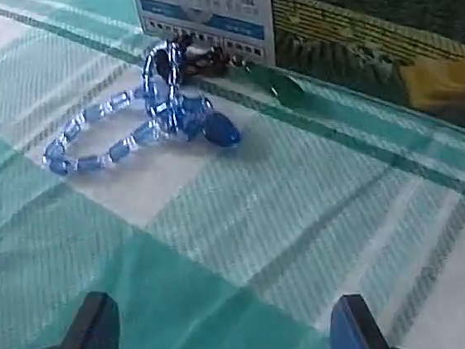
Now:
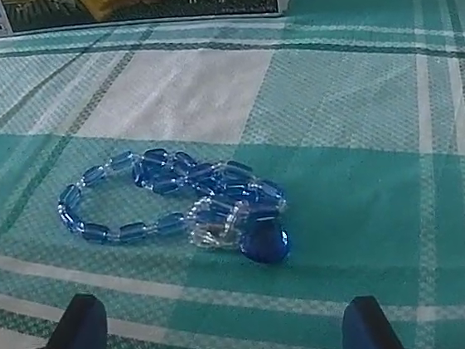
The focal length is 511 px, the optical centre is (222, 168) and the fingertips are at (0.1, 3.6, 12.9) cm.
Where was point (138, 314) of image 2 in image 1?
out of view
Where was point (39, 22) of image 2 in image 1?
[322, 71]
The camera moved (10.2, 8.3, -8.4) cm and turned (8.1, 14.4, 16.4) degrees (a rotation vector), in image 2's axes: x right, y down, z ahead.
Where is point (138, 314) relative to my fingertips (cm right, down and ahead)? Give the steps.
In image 1: out of view, so can't triangulate
Estimated depth ≈ 15.3 cm
Right of the camera ≈ -2.6 cm
Down from the camera ≈ 4.6 cm
Offset = (right, down, depth) − fingertips = (-2.6, 4.6, 15.3) − (0.1, 3.6, 12.9) = (-2.7, 1.0, 2.4) cm
Would closing now pinch that exact spot? no
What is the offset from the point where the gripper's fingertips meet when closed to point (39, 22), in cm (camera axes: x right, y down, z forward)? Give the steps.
In image 1: (322, 71)
Lens distortion: too large to triangulate
Estimated depth ≈ 31.7 cm
Right of the camera ≈ -12.2 cm
Down from the camera ≈ -9.7 cm
Offset = (right, down, depth) − fingertips = (-12.2, -9.7, 31.7) − (0.1, 3.6, 12.9) = (-12.3, -13.3, 18.8) cm
Would closing now pinch that exact spot? no
